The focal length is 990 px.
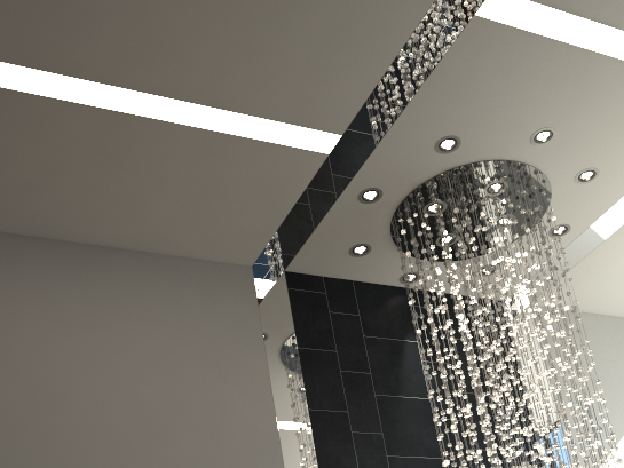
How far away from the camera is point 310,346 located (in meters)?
8.23

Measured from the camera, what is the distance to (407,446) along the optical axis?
26.5 feet

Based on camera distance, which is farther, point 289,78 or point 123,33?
point 289,78

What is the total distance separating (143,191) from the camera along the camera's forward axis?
744 centimetres

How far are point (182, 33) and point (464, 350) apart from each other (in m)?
3.38

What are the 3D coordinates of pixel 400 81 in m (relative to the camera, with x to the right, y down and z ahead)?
(0.57, -0.94, 6.97)

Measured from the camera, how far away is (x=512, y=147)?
25.3 feet

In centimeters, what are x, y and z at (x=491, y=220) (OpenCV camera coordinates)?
(138, -9, 794)

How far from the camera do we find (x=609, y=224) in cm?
879

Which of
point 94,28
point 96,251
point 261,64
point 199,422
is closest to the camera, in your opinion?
point 94,28

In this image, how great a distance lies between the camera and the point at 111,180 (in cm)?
729

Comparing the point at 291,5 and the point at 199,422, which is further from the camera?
the point at 199,422

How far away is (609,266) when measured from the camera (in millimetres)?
9362

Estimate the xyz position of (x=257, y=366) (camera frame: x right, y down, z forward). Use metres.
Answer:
(-0.44, 1.02, 7.87)

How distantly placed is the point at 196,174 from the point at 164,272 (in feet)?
3.25

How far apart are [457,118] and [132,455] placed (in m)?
3.27

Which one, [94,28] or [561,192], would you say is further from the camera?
[561,192]

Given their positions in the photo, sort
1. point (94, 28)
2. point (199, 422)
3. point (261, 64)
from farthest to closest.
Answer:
1. point (199, 422)
2. point (261, 64)
3. point (94, 28)

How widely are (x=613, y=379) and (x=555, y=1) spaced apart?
436 centimetres

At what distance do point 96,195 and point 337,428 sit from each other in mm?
2514

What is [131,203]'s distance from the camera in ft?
24.7

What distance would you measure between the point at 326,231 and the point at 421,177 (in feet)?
2.91

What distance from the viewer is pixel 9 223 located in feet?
24.6
